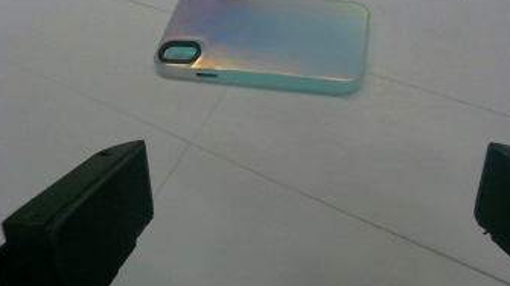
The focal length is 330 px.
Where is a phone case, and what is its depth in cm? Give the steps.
Location: (264, 43)
Endpoints: (164, 31), (367, 50)
Span in pixels = √((367 − 164)² + (50 − 31)²) = 204 px
Real span ≈ 14.9 cm
Depth = focal length × real span / span in pixels = 330 × 14.9 / 204 = 24.1 cm
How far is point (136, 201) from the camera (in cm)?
8.3
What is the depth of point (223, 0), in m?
0.26
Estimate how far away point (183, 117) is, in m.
0.22
